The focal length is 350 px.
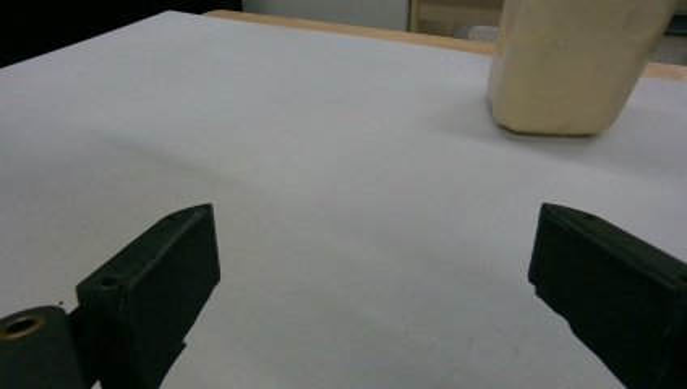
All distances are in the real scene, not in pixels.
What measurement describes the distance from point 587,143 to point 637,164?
1.25 inches

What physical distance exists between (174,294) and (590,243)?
89 millimetres

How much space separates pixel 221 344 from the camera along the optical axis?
15.4 cm

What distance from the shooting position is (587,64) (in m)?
0.21

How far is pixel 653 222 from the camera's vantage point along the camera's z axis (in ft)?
0.62

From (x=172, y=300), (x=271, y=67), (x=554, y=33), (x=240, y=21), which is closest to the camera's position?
(x=172, y=300)

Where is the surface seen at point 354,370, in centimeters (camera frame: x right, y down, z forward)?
(0.5, 7.1, 14.2)

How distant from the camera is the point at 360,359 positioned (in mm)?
146

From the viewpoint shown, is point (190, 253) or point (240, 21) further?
point (240, 21)

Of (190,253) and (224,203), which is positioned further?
(224,203)

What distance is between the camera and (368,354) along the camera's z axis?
0.15m

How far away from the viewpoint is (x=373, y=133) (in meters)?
0.27

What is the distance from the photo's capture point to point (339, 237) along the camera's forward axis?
0.645 ft

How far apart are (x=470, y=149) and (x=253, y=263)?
0.17 m

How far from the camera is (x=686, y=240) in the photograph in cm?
17.9

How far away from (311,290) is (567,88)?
0.20m

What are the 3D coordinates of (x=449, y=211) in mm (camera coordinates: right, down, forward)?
(63, 9, 206)

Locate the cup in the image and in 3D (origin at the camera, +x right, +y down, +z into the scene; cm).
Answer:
(572,62), at (13.9, -8.0, 21.0)
